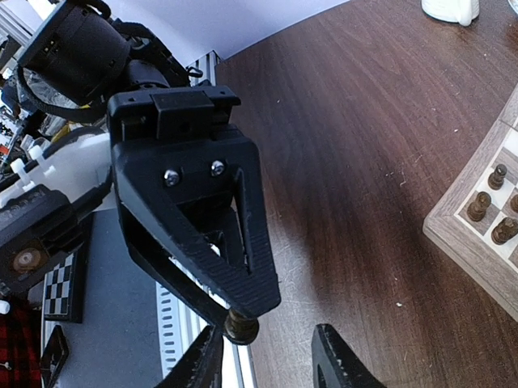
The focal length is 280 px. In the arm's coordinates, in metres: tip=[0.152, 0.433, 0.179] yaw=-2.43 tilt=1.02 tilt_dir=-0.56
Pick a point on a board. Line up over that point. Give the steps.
Board: pixel (490, 263)
Where the gripper would land: (346, 334)
Gap right in the image ≈ 0.135 m
Gap up in the image ≈ 0.033 m
Image right, in the arm's axes = (cos(yaw), sin(yaw)) = (cos(-2.43), sin(-2.43)) = (-0.757, -0.653)
Image up, in the arm's axes = (-sin(yaw), cos(yaw)) = (0.653, -0.757)
Move = gap right × image right + gap up × image up = 0.135 × (-0.757, -0.653) + 0.033 × (0.653, -0.757) = (-0.081, -0.113) m
Goal = tip + move = (0.152, 0.433) + (-0.081, -0.113) = (0.071, 0.320) m
Distance to move = √((-0.081)² + (-0.113)²) = 0.139 m
Lined up before the move (within 0.02 m)? 0.139 ≥ 0.02, so no
